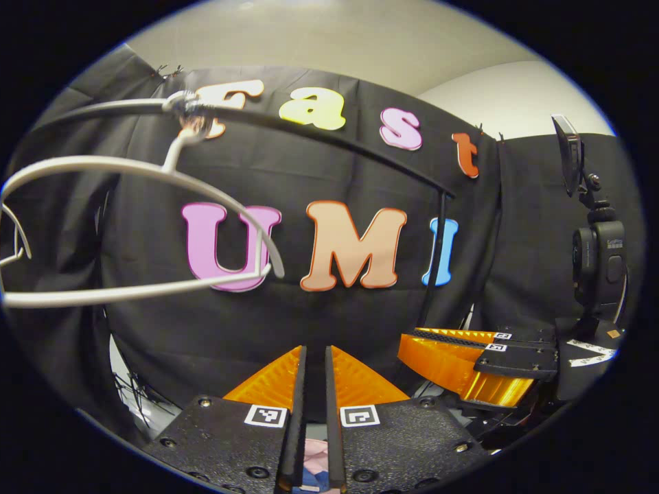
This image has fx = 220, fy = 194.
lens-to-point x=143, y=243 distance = 49.7 cm.
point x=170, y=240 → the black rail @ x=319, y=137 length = 56.1 cm.
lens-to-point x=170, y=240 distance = 52.2 cm.
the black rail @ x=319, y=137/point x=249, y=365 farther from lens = Point x=249, y=365.
